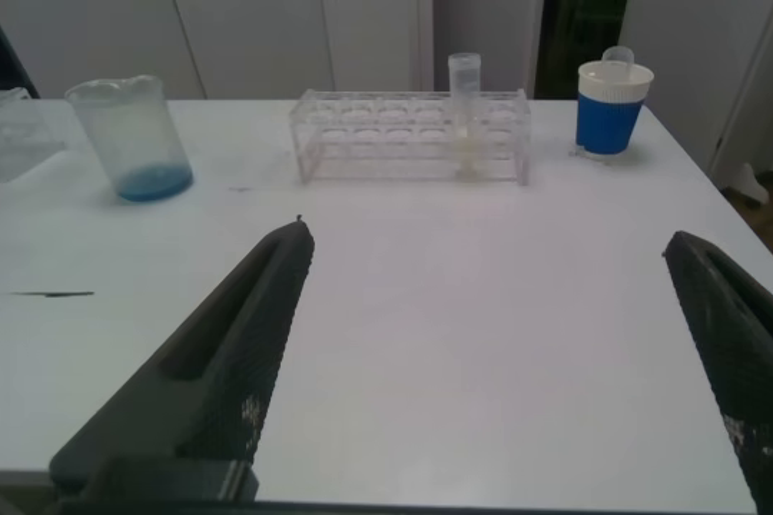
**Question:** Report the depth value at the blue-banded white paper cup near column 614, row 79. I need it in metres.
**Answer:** about 0.487 m

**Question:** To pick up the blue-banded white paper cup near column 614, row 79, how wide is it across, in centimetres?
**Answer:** about 6.5 cm

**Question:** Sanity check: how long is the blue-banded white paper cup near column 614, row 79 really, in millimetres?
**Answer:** about 113 mm

